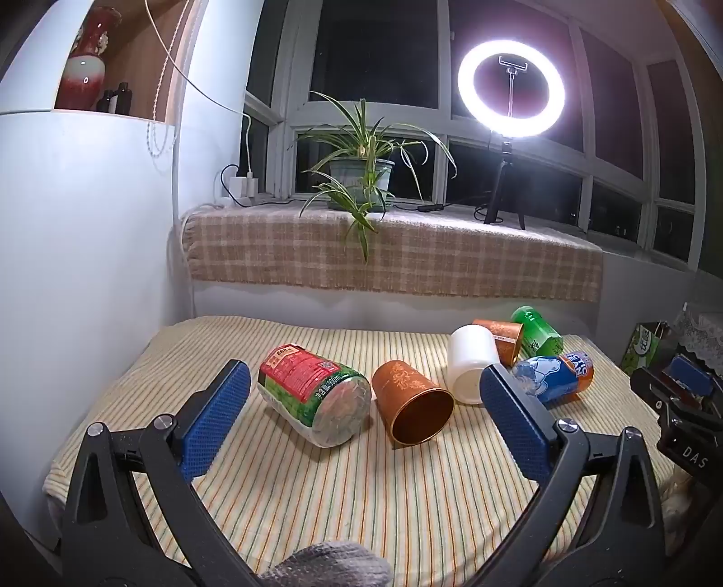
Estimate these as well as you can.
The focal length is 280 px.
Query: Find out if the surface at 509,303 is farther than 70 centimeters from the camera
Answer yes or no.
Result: No
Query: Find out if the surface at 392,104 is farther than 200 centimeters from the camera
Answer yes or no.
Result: No
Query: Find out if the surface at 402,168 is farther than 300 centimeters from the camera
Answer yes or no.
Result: No
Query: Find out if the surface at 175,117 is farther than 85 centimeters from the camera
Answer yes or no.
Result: No
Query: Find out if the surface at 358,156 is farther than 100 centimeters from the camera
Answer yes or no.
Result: No
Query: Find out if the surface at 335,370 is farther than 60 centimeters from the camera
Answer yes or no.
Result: No
